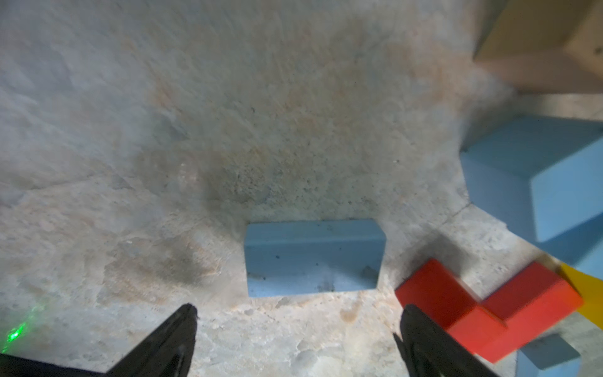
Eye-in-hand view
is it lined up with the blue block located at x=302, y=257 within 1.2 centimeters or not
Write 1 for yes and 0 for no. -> 0
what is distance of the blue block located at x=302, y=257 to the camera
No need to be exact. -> 9 centimeters
